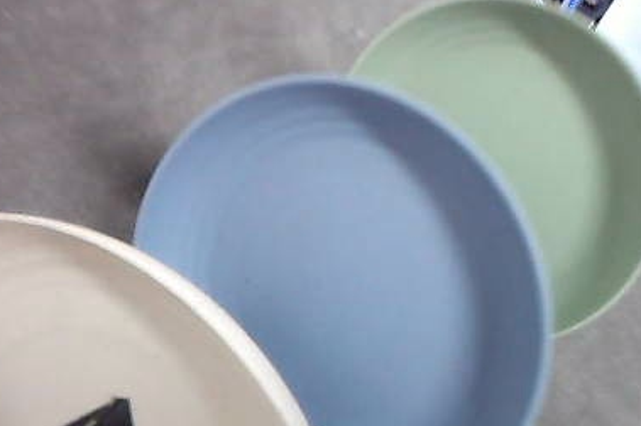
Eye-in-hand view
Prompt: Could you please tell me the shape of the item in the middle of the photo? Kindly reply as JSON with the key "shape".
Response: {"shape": "round"}

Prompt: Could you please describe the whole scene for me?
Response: Three round plates with raised rims overlap on a grey surface, running from the lower left to the upper right. One is cream, one is blue and one is green. A small dark object pokes in at the bottom left, and part of something blue and black shows at the top right corner.

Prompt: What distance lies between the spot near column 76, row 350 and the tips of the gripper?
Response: Something like 159 millimeters.

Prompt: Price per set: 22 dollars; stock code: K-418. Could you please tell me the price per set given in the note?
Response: The price per set is 22 dollars.

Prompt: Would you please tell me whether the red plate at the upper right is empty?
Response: That plate is green, not red.

